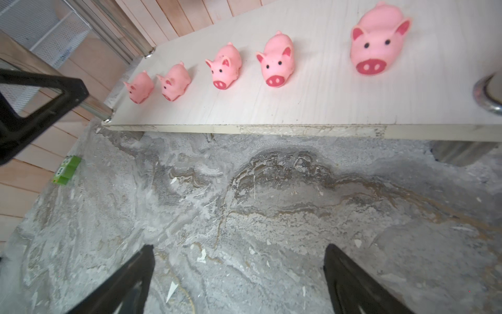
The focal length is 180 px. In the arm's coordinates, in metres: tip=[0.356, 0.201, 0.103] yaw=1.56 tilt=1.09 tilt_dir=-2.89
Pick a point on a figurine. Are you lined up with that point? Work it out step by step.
Figurine: at (140, 88)
Going straight down, the gripper lands at: (283, 263)
Gap right in the picture ≈ -0.186 m
Gap up in the picture ≈ 0.229 m
Picture right, in the arm's axes = (cos(yaw), sin(yaw)) = (cos(1.56), sin(1.56)) = (0.011, 1.000)
Picture up, in the arm's axes = (-sin(yaw), cos(yaw)) = (-1.000, 0.011)
Move = gap right × picture right + gap up × picture up = -0.186 × (0.011, 1.000) + 0.229 × (-1.000, 0.011) = (-0.231, -0.183) m
Goal = tip + move = (0.356, 0.201) + (-0.231, -0.183) = (0.125, 0.018) m
Length of the move = √((-0.231)² + (-0.183)²) = 0.295 m
Lined up (within 0.02 m)? 0.295 ≥ 0.02, so no
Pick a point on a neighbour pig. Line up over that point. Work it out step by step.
Neighbour pig: at (225, 66)
Going straight down, the gripper lands at: (283, 263)
Gap right in the picture ≈ -0.021 m
Gap up in the picture ≈ 0.172 m
Picture right, in the arm's axes = (cos(yaw), sin(yaw)) = (cos(1.56), sin(1.56)) = (0.011, 1.000)
Picture up, in the arm's axes = (-sin(yaw), cos(yaw)) = (-1.000, 0.011)
Move = gap right × picture right + gap up × picture up = -0.021 × (0.011, 1.000) + 0.172 × (-1.000, 0.011) = (-0.172, -0.019) m
Goal = tip + move = (0.356, 0.201) + (-0.172, -0.019) = (0.184, 0.182) m
Length of the move = √((-0.172)² + (-0.019)²) = 0.173 m
Lined up to begin with (within 0.02 m)? 0.173 ≥ 0.02, so no
